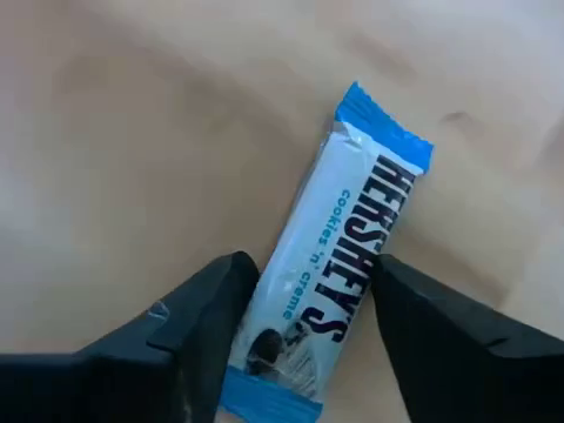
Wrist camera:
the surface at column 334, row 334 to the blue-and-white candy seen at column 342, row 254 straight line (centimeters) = 2.0
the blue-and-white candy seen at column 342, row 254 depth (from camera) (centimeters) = 9.5
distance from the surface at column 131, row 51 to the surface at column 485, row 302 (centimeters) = 11.9
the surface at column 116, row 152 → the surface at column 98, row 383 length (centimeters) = 7.3
